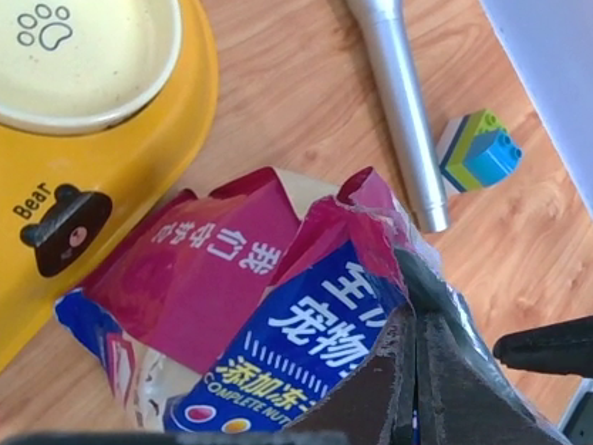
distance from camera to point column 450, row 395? 8.7 cm
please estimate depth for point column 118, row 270 33.0 cm
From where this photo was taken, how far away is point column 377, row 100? 50.8 cm
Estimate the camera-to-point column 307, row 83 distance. 47.7 cm
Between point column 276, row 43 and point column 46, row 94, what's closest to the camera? point column 46, row 94
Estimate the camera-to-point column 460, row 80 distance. 56.1 cm
